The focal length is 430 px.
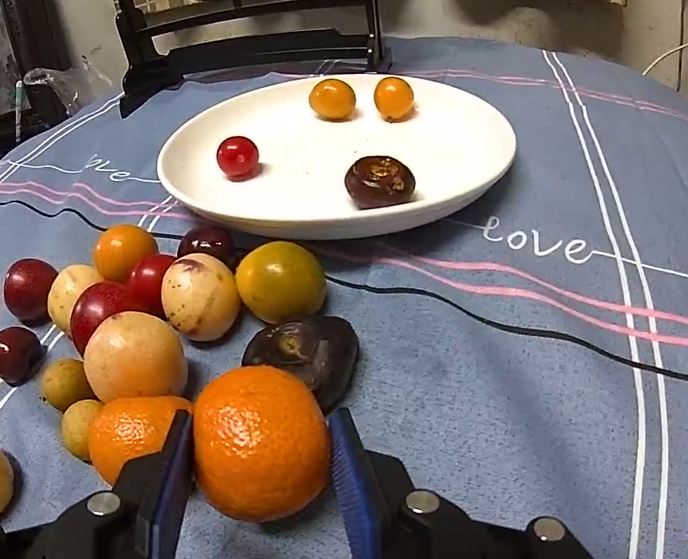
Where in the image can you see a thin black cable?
(553, 333)

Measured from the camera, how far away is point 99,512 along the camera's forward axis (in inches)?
2.49

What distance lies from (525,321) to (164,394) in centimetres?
16.0

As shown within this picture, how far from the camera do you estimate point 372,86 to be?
38.2 centimetres

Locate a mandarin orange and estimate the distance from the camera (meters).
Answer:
[262, 441], 0.099 meters

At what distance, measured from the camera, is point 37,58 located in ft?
3.78

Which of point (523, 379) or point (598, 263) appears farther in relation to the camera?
point (598, 263)

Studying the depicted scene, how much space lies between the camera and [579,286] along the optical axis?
20.1cm

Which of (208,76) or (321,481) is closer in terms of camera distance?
(321,481)

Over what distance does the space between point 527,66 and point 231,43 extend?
14.96 inches

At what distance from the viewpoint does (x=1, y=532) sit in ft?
0.17

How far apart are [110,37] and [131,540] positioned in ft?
5.57

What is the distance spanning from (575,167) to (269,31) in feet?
3.68

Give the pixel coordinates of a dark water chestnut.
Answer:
(307,352)

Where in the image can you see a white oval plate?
(447, 183)

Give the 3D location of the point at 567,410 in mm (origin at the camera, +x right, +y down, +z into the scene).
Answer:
(92, 49, 152)

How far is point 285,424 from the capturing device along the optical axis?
10.3 centimetres

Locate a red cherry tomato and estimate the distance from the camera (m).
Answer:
(238, 156), 0.286 m

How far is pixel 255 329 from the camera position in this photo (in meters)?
0.20

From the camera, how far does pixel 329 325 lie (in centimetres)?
17.3

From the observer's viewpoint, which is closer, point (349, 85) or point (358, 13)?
point (349, 85)

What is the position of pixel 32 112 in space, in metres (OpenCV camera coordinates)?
(-1.159, -0.685, 1.258)
